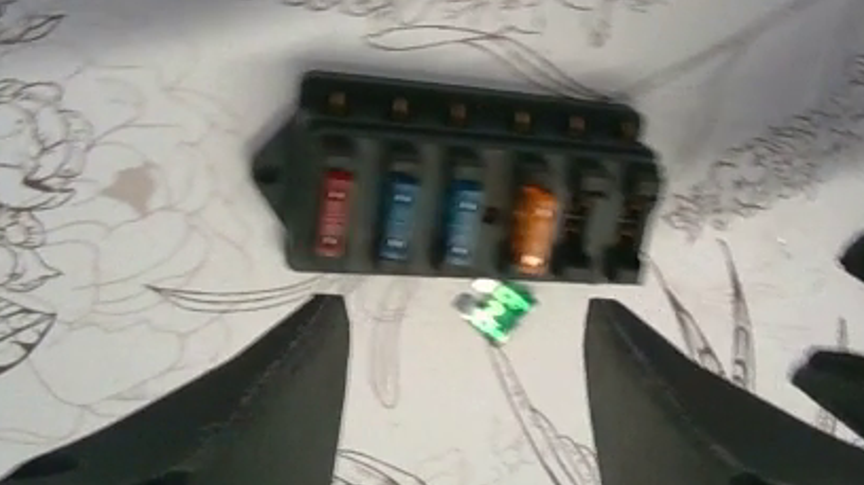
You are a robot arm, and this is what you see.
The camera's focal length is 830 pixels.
- How distant is the fuse box at [466, 193] from the gripper fingertips? I need it in millimeters.
- 65 mm
